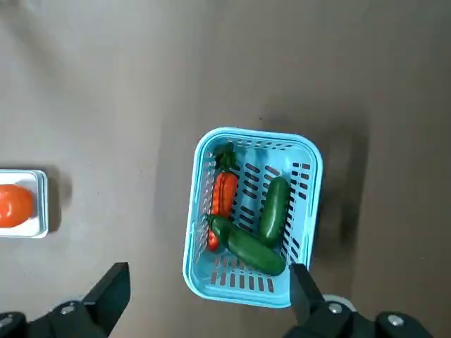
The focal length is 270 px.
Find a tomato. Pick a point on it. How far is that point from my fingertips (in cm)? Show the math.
Where the fingertips would meet: pixel (211, 265), depth: about 15.6 cm
Tomato: pixel (15, 205), depth: about 51.5 cm
Ahead = object depth - fingertip depth = 51.5 - 15.6 = 35.9 cm
Right of the fingertips: about -39.4 cm
Down from the fingertips: about 1.2 cm
Straight-line distance = sqrt(ahead^2 + right^2 + down^2) = sqrt(35.9^2 + (-39.4)^2 + 1.2^2) = 53.3 cm
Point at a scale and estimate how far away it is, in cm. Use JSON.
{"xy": [41, 203], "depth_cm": 57.1}
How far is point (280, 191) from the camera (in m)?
0.536
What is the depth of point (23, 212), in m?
0.528
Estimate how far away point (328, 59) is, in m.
0.556
